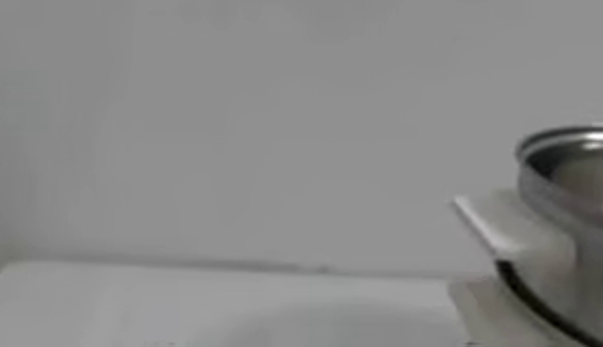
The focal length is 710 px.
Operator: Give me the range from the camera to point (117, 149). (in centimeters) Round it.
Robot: 73 centimeters
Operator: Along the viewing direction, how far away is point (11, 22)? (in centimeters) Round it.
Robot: 69 centimeters
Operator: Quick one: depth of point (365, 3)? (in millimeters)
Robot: 698 millimeters
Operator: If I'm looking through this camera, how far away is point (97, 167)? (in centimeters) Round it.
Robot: 74 centimeters
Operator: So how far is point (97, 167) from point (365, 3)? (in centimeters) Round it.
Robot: 32 centimeters
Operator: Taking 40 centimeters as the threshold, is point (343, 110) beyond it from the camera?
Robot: yes
